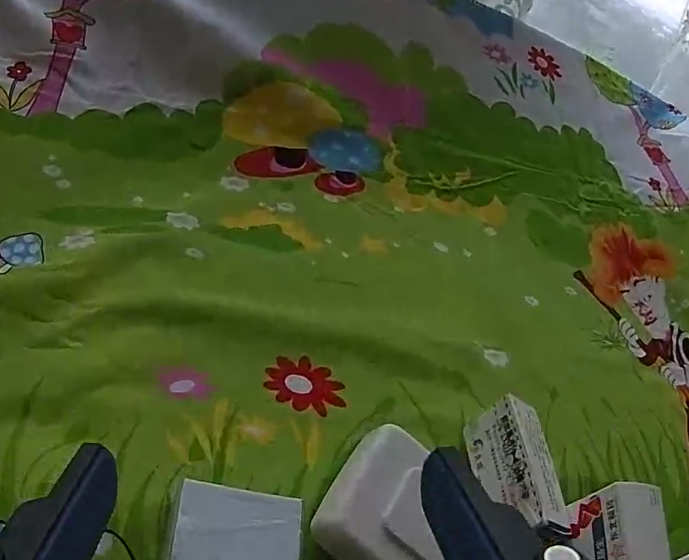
Which of the spot at [189, 72] and the small grey-white box seen at [236, 539] is at the front, depth-wise?
=> small grey-white box seen at [236, 539]
which one closer to camera, the spot at [26, 403] or the spot at [684, 308]?
=> spot at [26, 403]
Camera distance of the spot at [606, 366]? Measure in inches. Leave out the unit.
=> 13.3
From the viewpoint of this shot, is the spot at [344, 373] under 20 inches away?
=> Yes
Determine whether the spot at [436, 128] is positioned at a distance of less than 10 inches from the camera.
=> No
Find the real distance, not the image one, between the small grey-white box seen at [236, 539] and the spot at [683, 206]. Measure in inches. Leave out the unit.
=> 21.1
Camera distance of the spot at [683, 206]? Measure in inches. Leave out the unit.
=> 18.1
